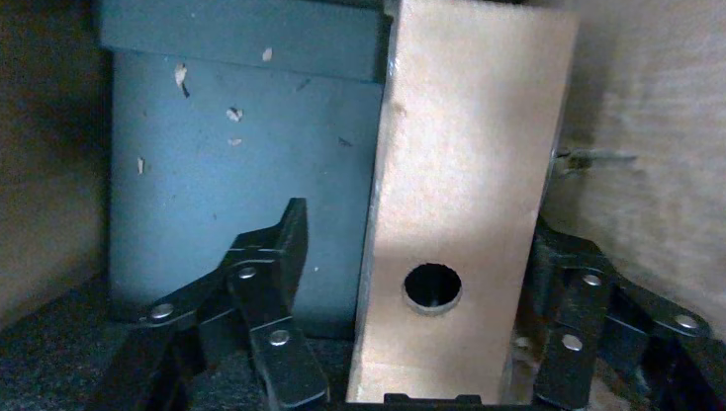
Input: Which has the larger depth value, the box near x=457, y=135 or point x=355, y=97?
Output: point x=355, y=97
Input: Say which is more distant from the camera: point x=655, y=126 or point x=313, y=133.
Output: point x=313, y=133
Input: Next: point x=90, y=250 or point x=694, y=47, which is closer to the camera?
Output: point x=694, y=47
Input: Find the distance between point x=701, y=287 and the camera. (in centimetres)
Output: approximately 9.6 cm
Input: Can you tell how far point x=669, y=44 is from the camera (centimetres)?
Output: approximately 10.7 cm
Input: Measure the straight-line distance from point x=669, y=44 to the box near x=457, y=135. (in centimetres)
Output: approximately 6.0 cm
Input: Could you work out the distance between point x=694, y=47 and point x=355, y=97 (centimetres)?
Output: approximately 16.1 cm
